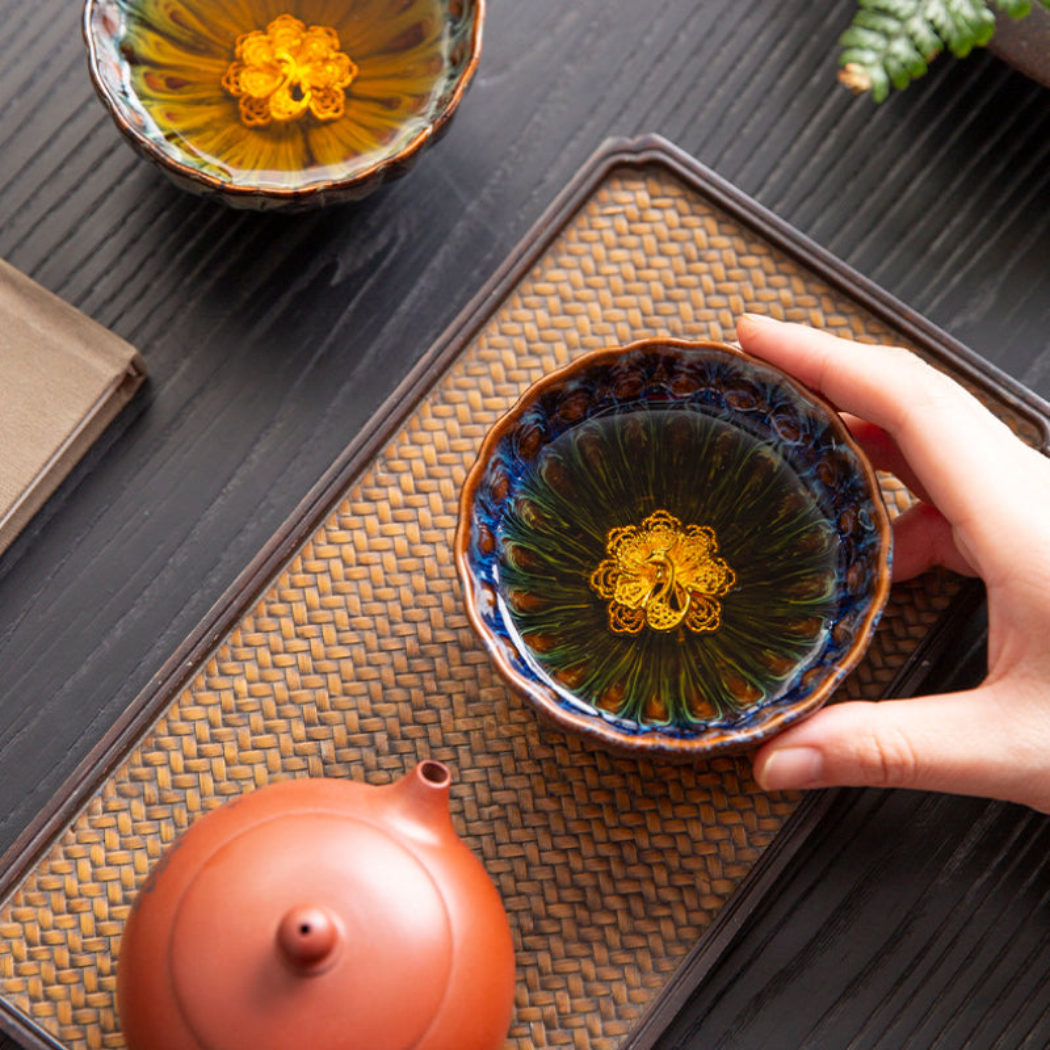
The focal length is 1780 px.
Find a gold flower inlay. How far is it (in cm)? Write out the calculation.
Position in the image: (663, 576)
Edges: (591, 574), (735, 580)
Span in the image = √((735 − 591)² + (580 − 574)²) = 144 px
Physical span ≈ 3.0 cm
Distance from the camera = focal length × physical span ÷ span in the image = 1780 × 3.0 ÷ 144 = 37.1 cm
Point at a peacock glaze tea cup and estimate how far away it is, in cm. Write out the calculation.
Position in the image: (672, 547)
Edges: (463, 492), (881, 603)
Span in the image = √((881 − 463)² + (603 − 492)²) = 432 px
Physical span ≈ 8.9 cm
Distance from the camera = focal length × physical span ÷ span in the image = 1780 × 8.9 ÷ 432 = 36.7 cm
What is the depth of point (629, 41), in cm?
42.4
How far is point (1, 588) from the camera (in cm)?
39.7
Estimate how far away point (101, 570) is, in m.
0.40
